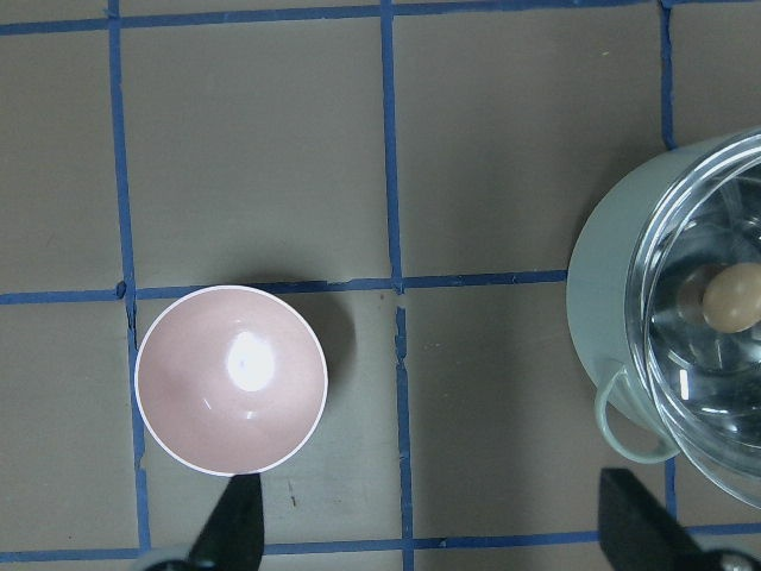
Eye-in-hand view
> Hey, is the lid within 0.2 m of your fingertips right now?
Nope.
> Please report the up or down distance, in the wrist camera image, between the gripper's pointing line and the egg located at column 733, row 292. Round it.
Up: 0.03 m.
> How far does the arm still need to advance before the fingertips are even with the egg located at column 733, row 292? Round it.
About 0.23 m.
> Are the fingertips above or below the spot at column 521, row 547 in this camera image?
Above.
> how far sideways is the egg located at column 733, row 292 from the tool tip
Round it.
Right: 0.23 m.
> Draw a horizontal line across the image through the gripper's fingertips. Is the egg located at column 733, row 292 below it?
Nope.
